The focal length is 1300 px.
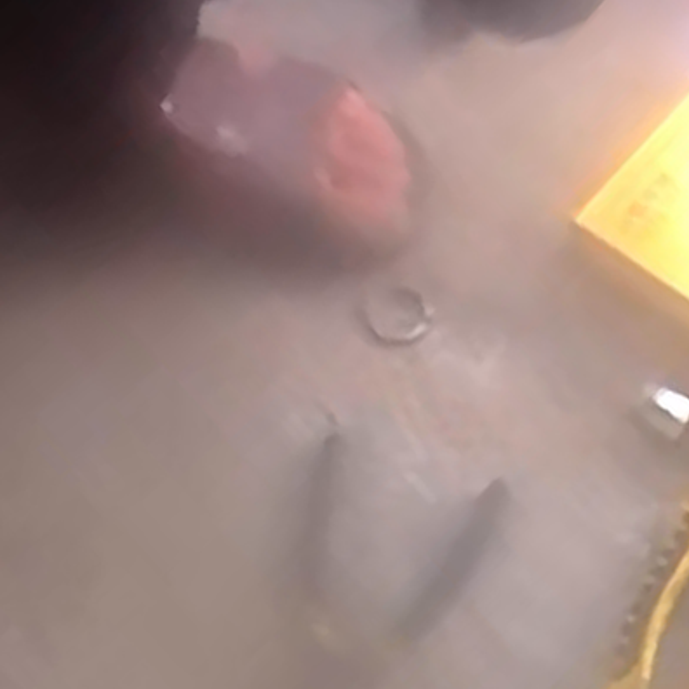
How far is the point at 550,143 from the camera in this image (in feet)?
1.92

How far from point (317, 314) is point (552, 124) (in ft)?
0.46

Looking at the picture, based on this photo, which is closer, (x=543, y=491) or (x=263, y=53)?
(x=543, y=491)

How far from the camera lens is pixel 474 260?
1.847 feet

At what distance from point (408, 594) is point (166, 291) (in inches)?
6.39

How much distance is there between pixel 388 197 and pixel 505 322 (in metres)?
0.08

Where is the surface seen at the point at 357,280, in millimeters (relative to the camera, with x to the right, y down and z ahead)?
(6, -27, 565)

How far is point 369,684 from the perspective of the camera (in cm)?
49.3

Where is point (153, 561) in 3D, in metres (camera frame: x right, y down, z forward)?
(-0.074, 0.085, 0.512)

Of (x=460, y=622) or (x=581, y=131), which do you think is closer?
(x=460, y=622)

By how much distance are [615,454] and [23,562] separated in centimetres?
23.6

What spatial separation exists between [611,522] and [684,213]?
0.14 meters

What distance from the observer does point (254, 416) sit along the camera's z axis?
54.0cm

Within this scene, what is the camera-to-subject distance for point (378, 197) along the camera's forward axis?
22.51 inches

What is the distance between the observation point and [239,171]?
0.56 m

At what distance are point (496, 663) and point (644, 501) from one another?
0.09 meters

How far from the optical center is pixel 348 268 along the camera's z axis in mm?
565

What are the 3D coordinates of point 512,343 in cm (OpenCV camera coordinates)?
(7.1, 0.0, 54.4)

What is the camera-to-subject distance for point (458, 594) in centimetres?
50.8

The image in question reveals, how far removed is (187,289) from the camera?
55.4 centimetres

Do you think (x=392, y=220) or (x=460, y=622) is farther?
(x=392, y=220)
